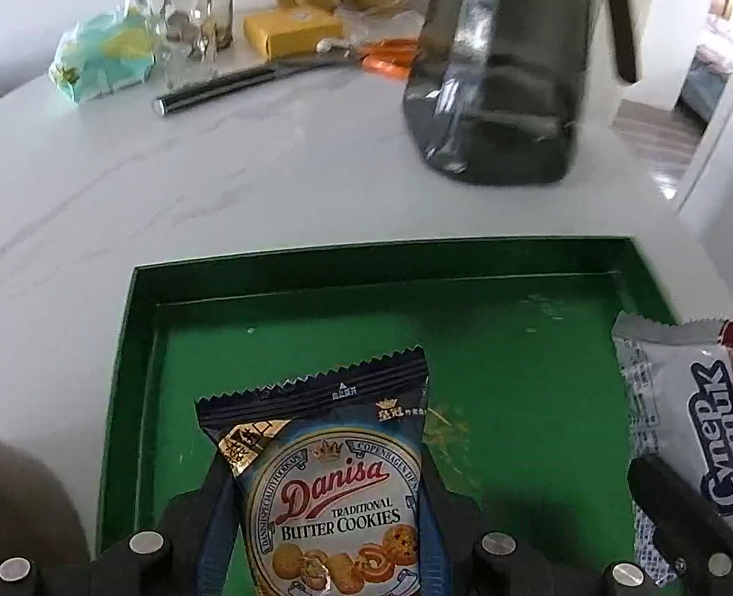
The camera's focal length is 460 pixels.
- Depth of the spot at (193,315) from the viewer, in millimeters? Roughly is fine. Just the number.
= 235
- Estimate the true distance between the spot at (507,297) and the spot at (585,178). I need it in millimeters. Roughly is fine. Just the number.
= 165
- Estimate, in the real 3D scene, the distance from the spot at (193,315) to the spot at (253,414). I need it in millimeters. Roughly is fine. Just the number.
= 152
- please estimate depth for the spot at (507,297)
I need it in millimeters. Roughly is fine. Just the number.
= 251
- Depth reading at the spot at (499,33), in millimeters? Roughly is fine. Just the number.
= 239
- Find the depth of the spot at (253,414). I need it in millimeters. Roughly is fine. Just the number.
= 100
